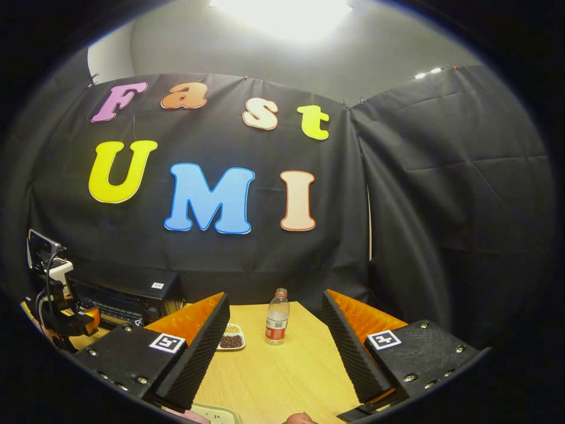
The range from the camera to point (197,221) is 643mm.
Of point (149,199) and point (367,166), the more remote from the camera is point (367,166).
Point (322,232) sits 833mm from the camera.
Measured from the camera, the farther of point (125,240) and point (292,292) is point (292,292).
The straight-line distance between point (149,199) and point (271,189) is 488mm.
